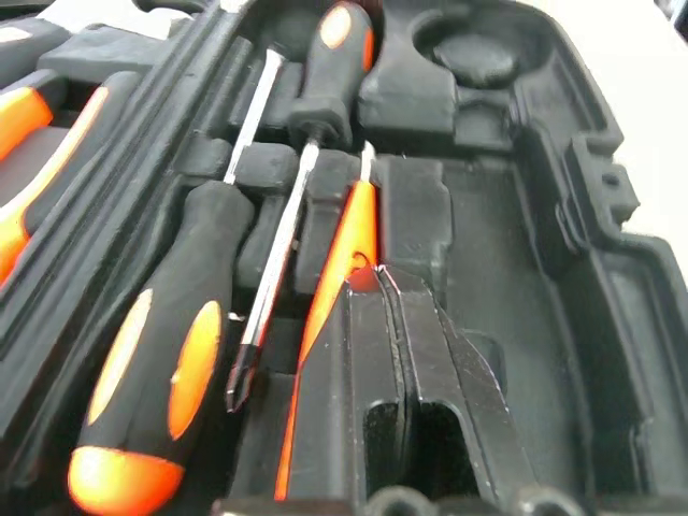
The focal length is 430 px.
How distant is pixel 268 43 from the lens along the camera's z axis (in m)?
0.183

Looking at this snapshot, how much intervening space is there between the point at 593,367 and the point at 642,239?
3.5 centimetres

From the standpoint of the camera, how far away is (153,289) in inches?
3.82

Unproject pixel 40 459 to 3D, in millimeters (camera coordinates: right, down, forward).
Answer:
(-58, 38, 80)

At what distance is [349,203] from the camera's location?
121 millimetres

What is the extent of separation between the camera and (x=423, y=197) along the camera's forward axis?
0.401ft

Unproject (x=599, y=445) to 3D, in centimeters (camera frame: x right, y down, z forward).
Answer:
(5.7, 4.1, 9.3)

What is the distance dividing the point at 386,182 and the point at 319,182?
0.78 inches

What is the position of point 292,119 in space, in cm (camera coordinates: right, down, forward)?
(-1.7, -4.8, 14.6)

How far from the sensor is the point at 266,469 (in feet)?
0.266

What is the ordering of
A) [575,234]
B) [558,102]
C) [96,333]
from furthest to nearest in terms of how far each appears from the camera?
[558,102]
[575,234]
[96,333]

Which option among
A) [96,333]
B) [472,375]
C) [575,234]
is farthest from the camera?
[575,234]

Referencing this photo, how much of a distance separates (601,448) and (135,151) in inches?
5.65

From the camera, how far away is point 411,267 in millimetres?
106

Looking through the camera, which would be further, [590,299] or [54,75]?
[54,75]

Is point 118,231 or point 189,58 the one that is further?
point 189,58

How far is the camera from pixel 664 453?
0.081 m

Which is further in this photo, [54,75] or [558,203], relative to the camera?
[54,75]

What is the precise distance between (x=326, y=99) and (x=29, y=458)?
126mm

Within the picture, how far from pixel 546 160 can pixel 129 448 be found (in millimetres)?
136

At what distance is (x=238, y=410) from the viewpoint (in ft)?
0.301

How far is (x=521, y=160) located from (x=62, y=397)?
0.149 meters

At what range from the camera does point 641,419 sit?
0.284 feet
